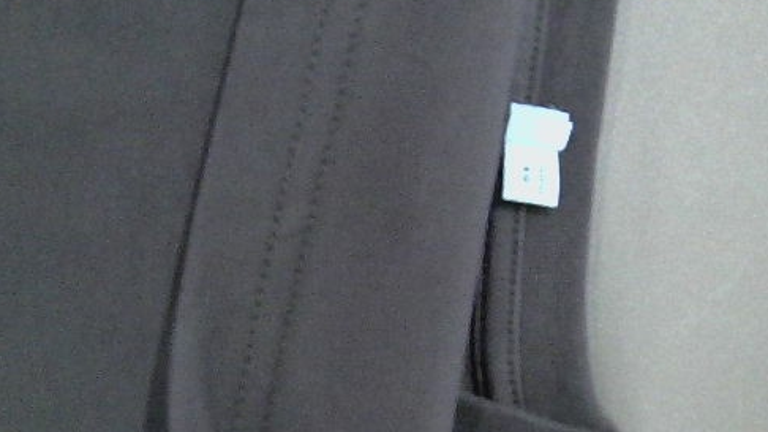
What's the z-distance of the white tag from the camera? Give it in centimeters.
Answer:
It's roughly 14.1 cm from the lens.
will need to grip the white tag, how wide is it
Give it in centimeters.
Answer:
The white tag: about 1.1 cm.
What is the true length of the white tag, not its size in pixels? Give it in centimeters.
Answer:
Roughly 1.9 cm.
